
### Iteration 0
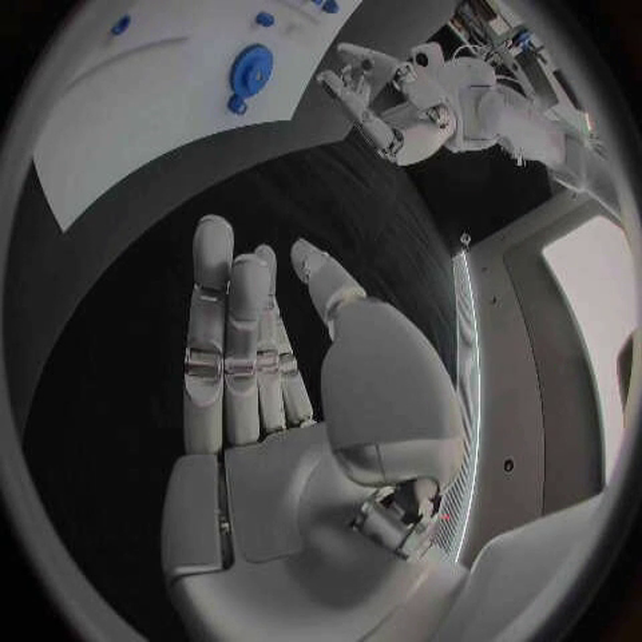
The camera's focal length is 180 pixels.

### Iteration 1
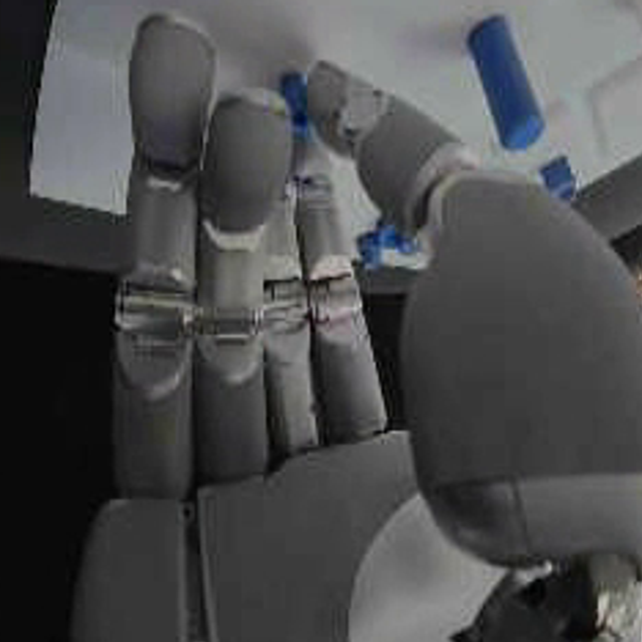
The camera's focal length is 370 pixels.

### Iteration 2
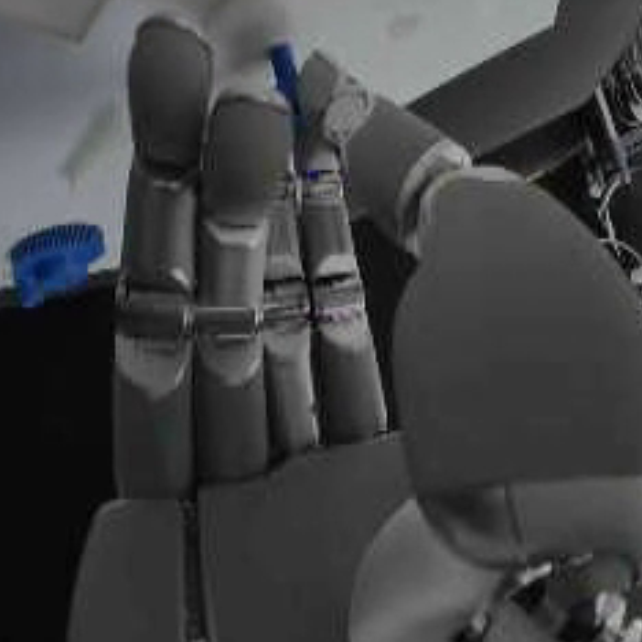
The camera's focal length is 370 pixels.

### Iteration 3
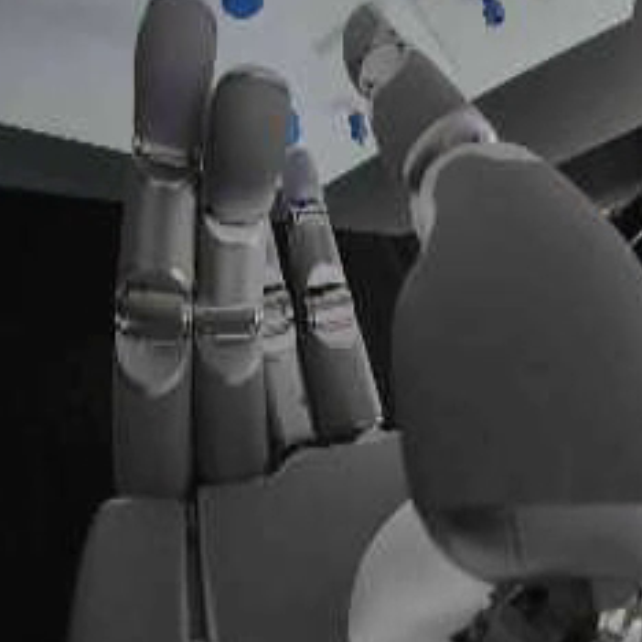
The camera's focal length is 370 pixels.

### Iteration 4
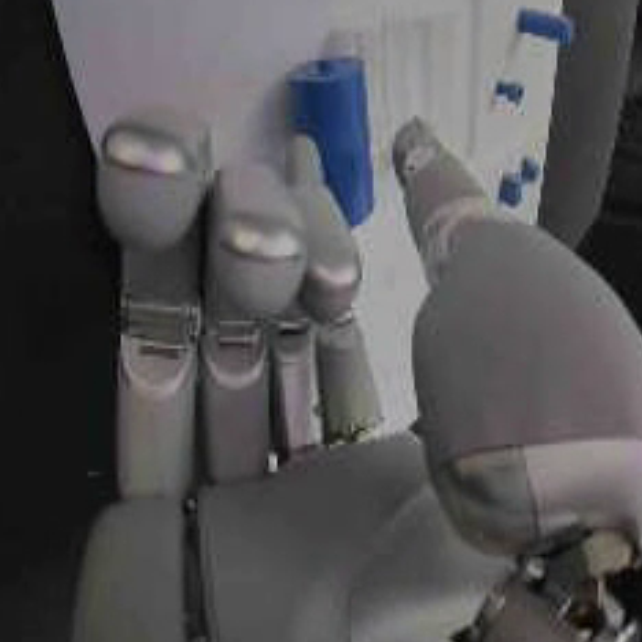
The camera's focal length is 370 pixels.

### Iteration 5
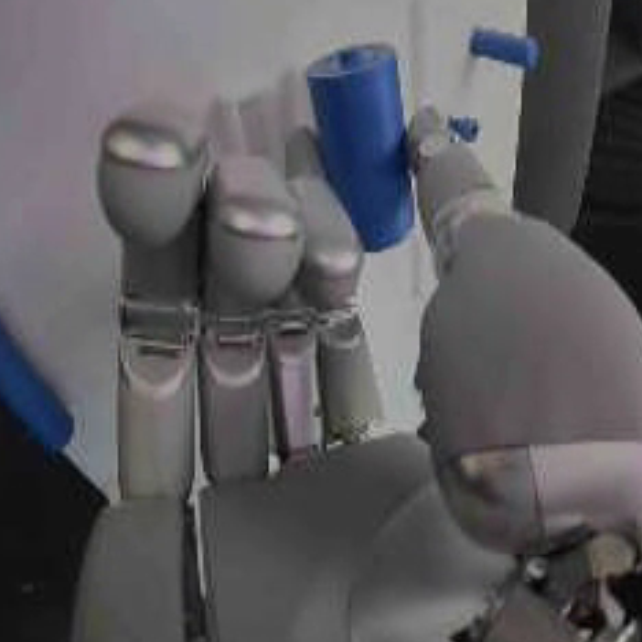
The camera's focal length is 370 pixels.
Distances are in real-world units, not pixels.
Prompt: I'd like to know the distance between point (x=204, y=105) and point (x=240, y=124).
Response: Around 1.6 cm, point to point.

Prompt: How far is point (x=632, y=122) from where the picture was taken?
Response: 144.9 cm, roughly.

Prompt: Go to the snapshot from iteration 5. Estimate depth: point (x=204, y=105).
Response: The camera is 12.0 cm from point (x=204, y=105).

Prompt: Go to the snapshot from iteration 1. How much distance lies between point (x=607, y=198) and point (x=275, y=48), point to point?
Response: 41.6 cm or so.

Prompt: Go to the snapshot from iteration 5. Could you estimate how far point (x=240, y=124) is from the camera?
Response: Looks like 13.2 cm.

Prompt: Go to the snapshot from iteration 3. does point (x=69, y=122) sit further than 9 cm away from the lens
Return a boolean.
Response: True

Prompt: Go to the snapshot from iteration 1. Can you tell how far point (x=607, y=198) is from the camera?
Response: Around 33.3 cm.

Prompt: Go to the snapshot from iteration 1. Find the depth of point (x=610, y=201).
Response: The depth is 34.6 cm.

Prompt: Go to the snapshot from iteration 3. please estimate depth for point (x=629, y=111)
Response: 38.7 cm, roughly.

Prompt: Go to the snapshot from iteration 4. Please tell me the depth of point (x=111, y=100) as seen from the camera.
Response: Close to 11.0 cm.

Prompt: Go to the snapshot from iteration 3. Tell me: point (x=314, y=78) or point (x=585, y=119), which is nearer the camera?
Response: The nearer one is point (x=314, y=78).

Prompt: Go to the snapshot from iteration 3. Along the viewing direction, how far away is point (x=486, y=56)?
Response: The depth is 23.4 cm.

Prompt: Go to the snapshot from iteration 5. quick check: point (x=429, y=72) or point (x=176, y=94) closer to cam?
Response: I'd say point (x=176, y=94).

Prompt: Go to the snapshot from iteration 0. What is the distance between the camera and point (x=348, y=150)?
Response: Close to 118.7 cm.

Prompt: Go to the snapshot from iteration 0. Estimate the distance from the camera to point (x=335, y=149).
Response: The camera is 106.5 cm from point (x=335, y=149).

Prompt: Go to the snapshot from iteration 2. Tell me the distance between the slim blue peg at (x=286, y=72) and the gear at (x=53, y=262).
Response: They're about 17.7 cm apart.

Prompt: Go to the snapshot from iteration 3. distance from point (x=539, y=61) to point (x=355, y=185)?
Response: Estimated: 26.6 cm.

